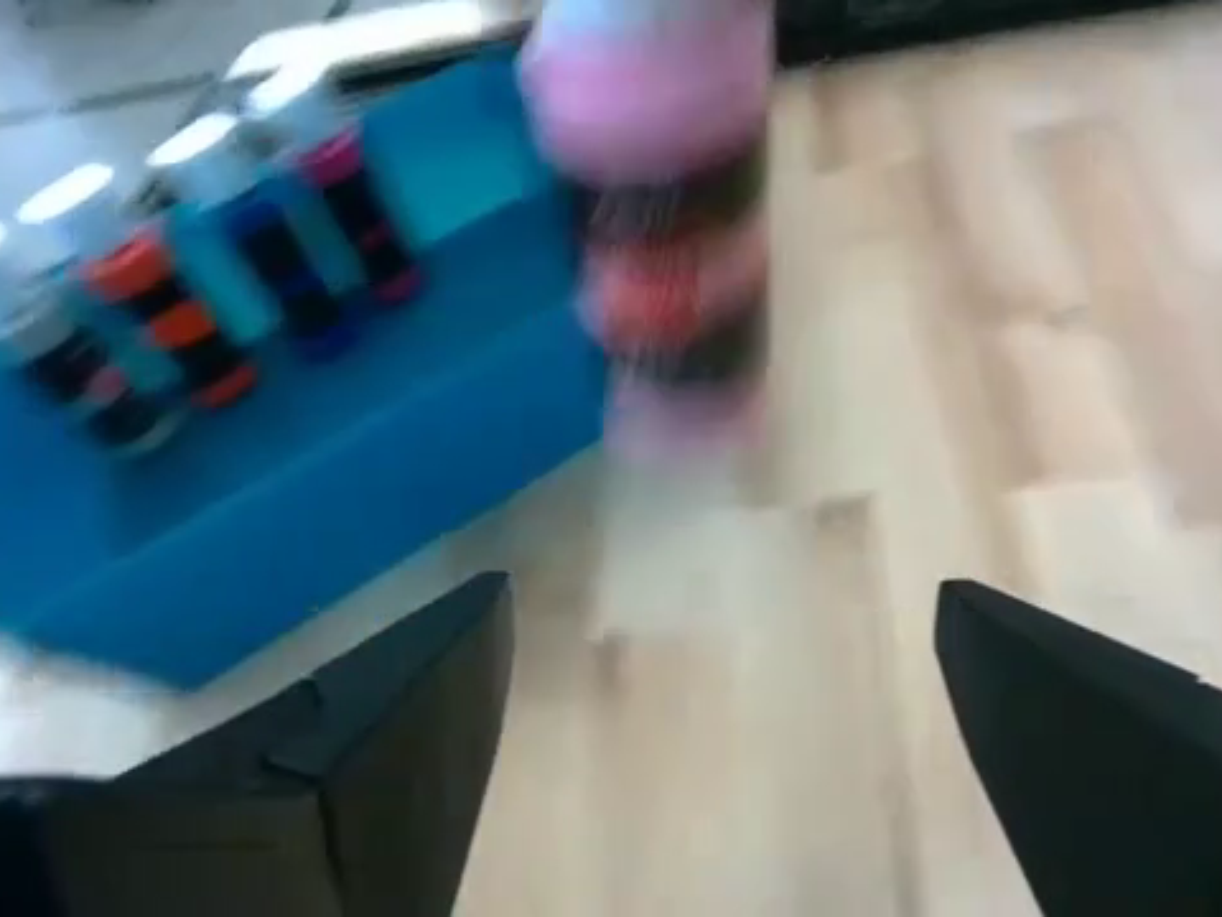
I'm wondering whether the white cap @ column 212, row 169 is less wide than 0.59 in. No.
Which is the closer of the two, the pink bottle @ column 647, row 72 or the white cap @ column 212, row 169? Use a full sentence. In this photo, of the pink bottle @ column 647, row 72 and the white cap @ column 212, row 169, the one closer to the camera is the pink bottle.
